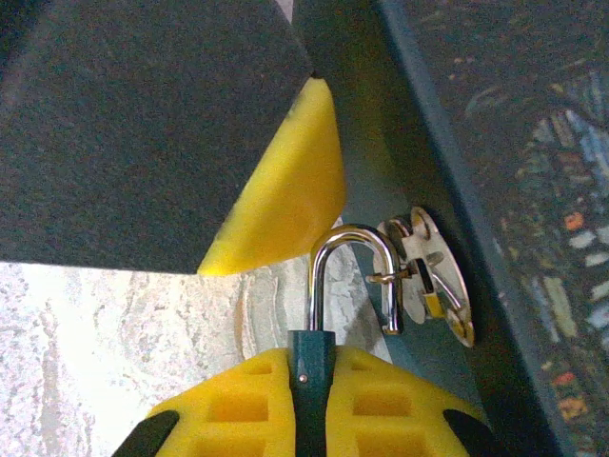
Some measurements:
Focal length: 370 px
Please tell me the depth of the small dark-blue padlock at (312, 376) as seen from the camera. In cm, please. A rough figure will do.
7 cm.
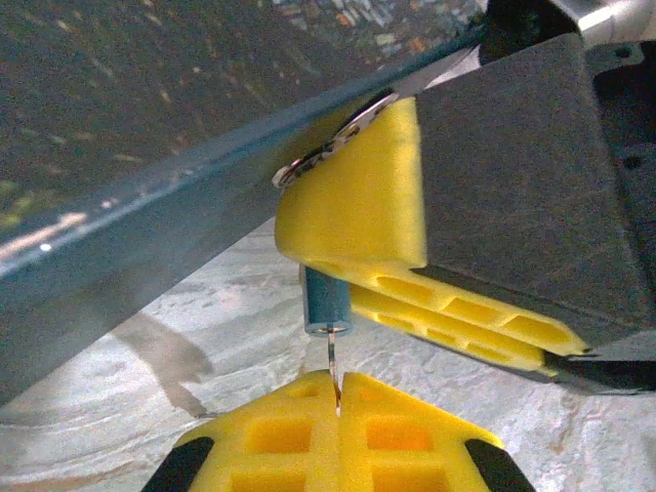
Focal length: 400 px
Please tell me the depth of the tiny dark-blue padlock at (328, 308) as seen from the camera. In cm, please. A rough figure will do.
9 cm.
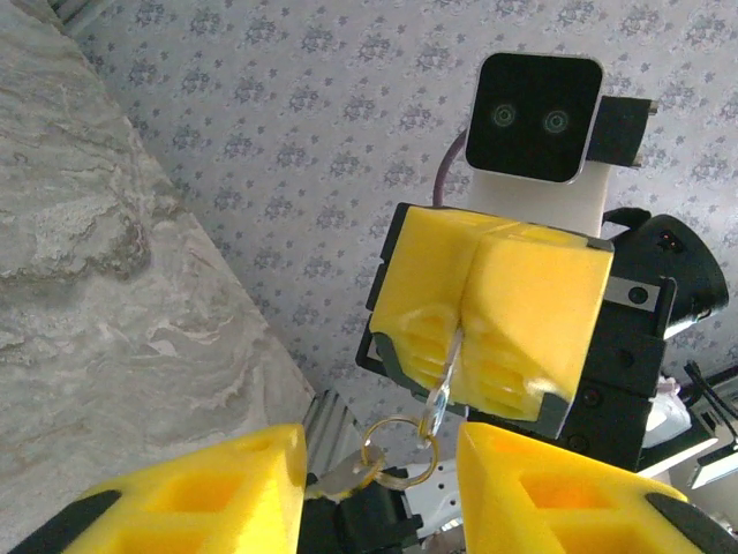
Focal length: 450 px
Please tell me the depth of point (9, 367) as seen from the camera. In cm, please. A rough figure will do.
33 cm.
